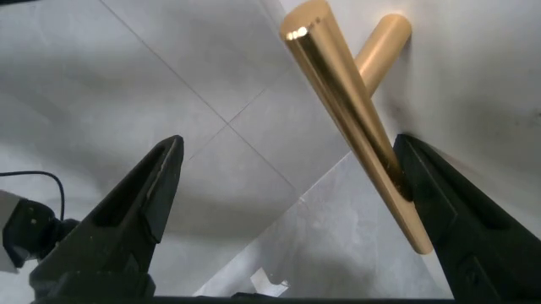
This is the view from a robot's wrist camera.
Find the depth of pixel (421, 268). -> 64.8 cm
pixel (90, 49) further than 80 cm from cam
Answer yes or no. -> no
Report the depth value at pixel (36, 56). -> 45.1 cm
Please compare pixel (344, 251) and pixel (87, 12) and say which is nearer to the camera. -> pixel (87, 12)
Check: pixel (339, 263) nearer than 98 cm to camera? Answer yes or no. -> yes
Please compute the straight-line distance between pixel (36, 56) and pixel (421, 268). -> 88.2 cm
